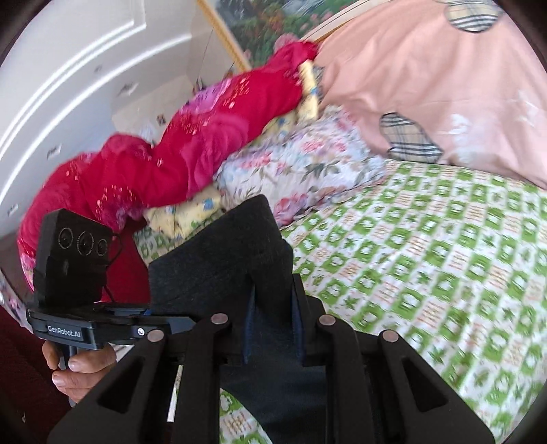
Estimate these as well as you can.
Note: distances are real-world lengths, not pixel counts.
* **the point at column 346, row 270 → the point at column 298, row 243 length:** 0.138 metres
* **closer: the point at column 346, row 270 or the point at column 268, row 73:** The point at column 346, row 270
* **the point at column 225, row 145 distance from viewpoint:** 0.478 metres
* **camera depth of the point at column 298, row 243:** 0.450 metres
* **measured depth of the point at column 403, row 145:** 0.413 metres
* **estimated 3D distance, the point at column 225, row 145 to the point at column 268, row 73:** 0.262 metres
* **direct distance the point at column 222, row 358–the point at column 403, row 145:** 0.545 metres
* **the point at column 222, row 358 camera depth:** 0.066 metres
